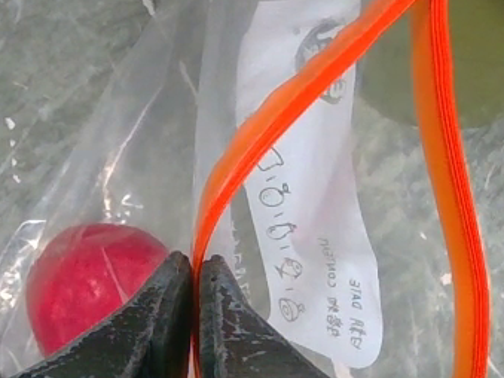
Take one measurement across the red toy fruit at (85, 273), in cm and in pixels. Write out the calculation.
Physical span ≈ 6.2 cm
Edge pixels: (29, 316), (142, 231)
Span in pixels = √((142 - 29)² + (316 - 231)²) = 141 px
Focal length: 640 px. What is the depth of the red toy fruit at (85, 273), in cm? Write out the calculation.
Depth = focal length · physical span / span in pixels = 640 · 6.2 / 141 = 28.1 cm
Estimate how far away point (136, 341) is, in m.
0.092
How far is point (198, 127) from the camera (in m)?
0.359
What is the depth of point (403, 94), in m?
0.375
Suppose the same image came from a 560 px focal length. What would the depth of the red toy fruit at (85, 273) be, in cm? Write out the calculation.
Depth = focal length · physical span / span in pixels = 560 · 6.2 / 141 = 24.6 cm
